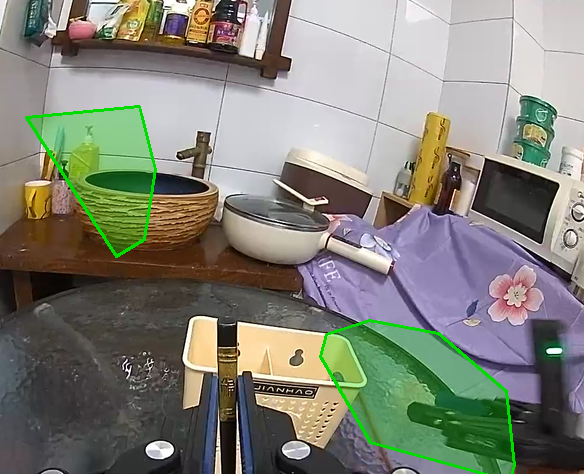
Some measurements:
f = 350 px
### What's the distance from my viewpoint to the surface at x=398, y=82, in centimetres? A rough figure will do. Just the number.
131

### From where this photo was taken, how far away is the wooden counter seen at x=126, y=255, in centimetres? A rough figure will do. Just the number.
75

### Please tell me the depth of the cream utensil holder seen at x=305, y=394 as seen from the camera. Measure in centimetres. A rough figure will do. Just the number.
25

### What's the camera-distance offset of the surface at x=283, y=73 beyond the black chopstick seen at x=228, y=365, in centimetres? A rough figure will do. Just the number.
105

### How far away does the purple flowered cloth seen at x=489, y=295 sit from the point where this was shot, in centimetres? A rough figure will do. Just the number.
85

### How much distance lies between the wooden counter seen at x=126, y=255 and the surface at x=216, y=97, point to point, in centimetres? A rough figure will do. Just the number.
64

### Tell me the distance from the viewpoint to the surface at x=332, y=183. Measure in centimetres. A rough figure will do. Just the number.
107

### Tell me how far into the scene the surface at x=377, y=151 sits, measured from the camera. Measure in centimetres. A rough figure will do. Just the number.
138

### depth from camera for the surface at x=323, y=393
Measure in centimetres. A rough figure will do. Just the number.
25

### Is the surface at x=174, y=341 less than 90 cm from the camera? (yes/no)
yes

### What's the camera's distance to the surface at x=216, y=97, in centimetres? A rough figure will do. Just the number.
111

